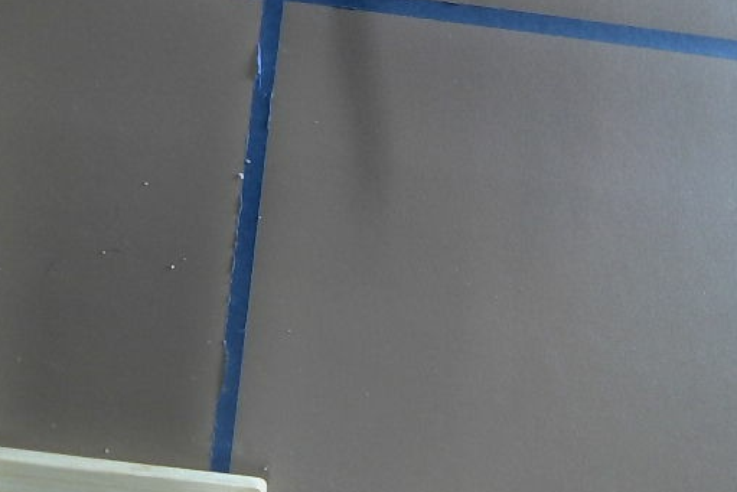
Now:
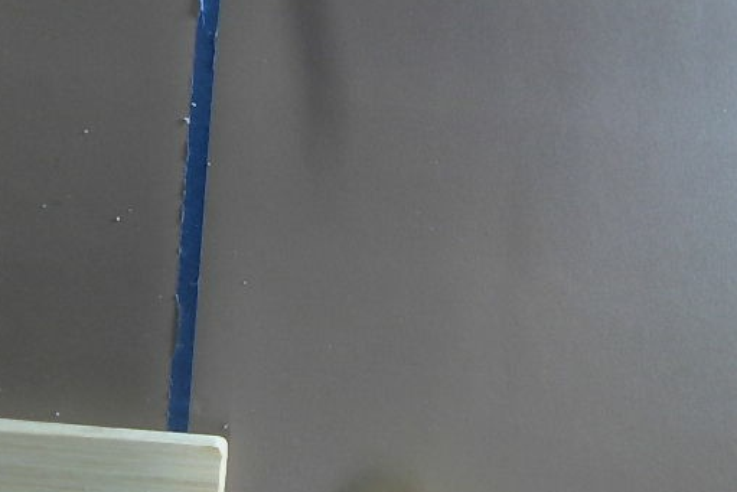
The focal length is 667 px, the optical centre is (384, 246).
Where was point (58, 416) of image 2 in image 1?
[108, 453]
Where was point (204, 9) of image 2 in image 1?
[261, 72]
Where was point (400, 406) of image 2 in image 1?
[433, 454]
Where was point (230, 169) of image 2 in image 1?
[279, 223]
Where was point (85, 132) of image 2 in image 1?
[145, 183]
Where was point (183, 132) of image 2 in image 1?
[237, 186]
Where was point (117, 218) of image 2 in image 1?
[171, 266]
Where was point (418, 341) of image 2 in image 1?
[453, 392]
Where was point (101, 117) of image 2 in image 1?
[161, 170]
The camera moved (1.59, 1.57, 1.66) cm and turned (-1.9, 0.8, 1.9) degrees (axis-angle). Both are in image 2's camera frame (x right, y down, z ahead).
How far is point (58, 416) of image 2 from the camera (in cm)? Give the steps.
Same point in image 1: (108, 453)
Lens distortion: small
Corrected for the turn = (108, 453) rotated by (1.9, -0.8, -1.9) degrees = (106, 439)
Disparity in x = 106 − 58 = 48 px
Pixels from centre = 106 − 384 = -278 px
Depth = (focal length × move right − pixels from centre × move ahead) / disparity = (667 × 1.59 − (-278) × 1.66) / 48 = (1060.53 − (-461.48)) / 48 = 1522.01 / 48 = 31.7 cm
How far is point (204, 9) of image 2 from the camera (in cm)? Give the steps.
Same point in image 1: (261, 72)
Lens distortion: small
Corrected for the turn = (261, 72) rotated by (1.9, -0.8, -1.9) degrees = (244, 52)
Disparity in y = 52 − 9 = 43 px
Pixels from centre = 52 − 246 = -194 px
Depth = (focal length × move down − pixels from centre × move ahead) / disparity = (667 × 1.57 − (-194) × 1.66) / 43 = (1047.19 − (-322.04)) / 43 = 1369.23 / 43 = 31.8 cm
